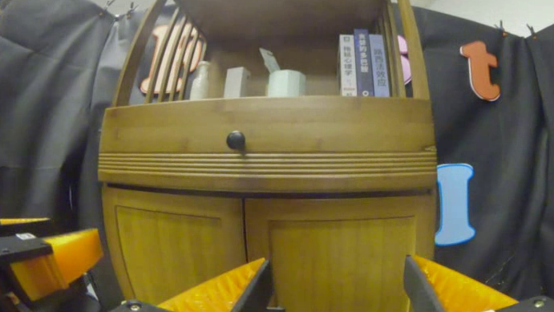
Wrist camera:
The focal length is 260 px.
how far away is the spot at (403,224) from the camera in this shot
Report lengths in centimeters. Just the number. 32.2
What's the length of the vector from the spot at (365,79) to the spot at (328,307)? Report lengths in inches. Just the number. 21.9
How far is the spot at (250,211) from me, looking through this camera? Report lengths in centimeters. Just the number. 36.2
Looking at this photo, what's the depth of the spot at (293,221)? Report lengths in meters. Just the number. 0.351
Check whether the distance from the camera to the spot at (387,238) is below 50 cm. Yep.
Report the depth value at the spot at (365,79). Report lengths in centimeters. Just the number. 57.2
